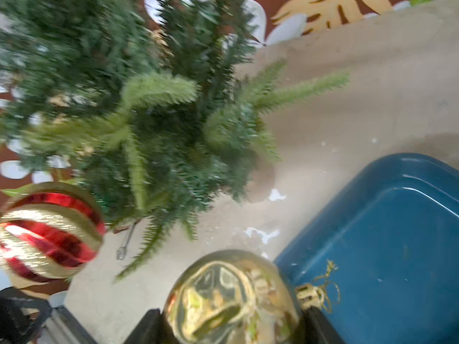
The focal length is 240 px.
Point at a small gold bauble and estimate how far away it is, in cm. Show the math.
Location: (234, 324)
Endpoints: (163, 326), (304, 326)
Span in the image = 304 - 163 = 141 px
Real span ≈ 4.8 cm
Depth = focal length × real span / span in the image = 240 × 4.8 / 141 = 8.2 cm
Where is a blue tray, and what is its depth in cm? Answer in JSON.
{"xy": [446, 258], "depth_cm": 26.6}
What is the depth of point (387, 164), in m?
0.287
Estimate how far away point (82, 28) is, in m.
0.177
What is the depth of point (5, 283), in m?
0.615
